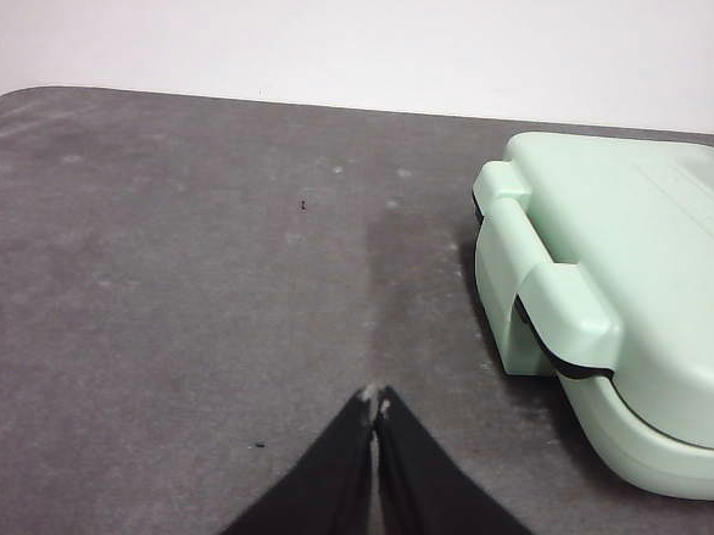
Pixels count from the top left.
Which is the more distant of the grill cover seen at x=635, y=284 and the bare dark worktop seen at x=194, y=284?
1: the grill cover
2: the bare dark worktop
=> 2
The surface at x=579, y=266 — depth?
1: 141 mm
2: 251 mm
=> 2
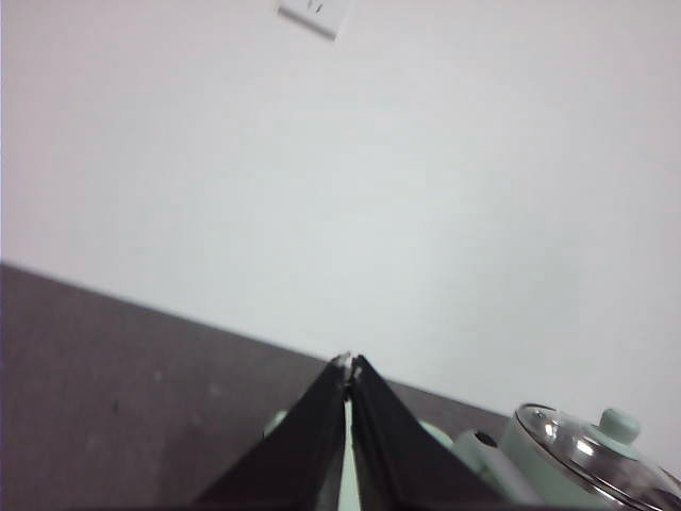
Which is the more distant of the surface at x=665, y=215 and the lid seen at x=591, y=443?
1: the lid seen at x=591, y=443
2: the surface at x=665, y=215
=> 2
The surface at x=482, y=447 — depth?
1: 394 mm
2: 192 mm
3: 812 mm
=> 1
